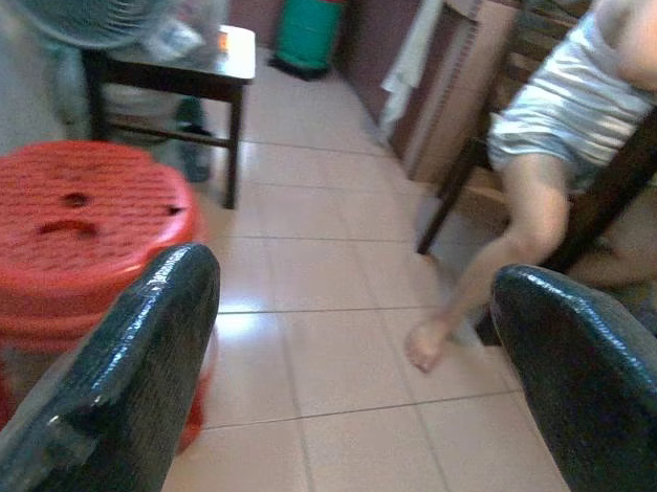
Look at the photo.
Query: Let me know the depth of the point at 297,326.
Result: ~1.054 meters
Query: Estimate the distance from the camera to the point at 599,42.
Result: ~0.904 meters
Query: Is the point at 334,388 less than 0.7 meters from the camera? (Y/N)
Result: N
Query: the depth at the point at 200,357?
Result: ~0.091 meters
